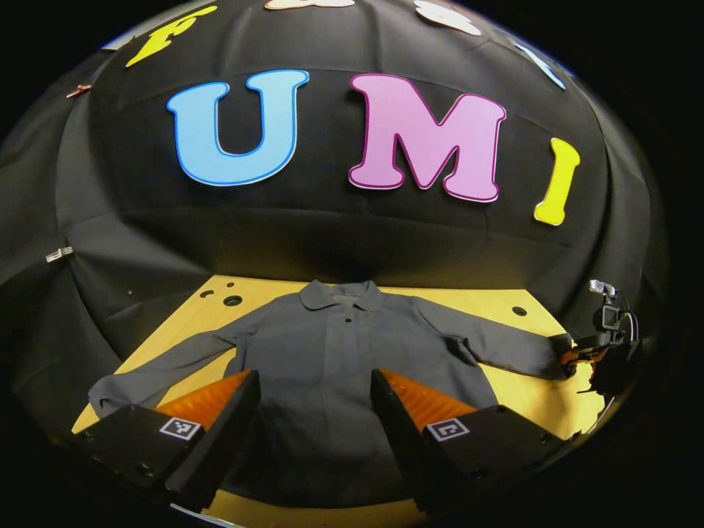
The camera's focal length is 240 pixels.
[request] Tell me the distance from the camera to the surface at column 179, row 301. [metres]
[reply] 0.653 meters
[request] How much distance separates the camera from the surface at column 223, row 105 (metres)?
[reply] 0.337 meters
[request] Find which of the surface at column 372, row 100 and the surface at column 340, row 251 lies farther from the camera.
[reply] the surface at column 340, row 251
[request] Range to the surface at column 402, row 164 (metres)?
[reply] 0.437 meters
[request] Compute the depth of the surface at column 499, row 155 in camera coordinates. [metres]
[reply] 0.404 meters
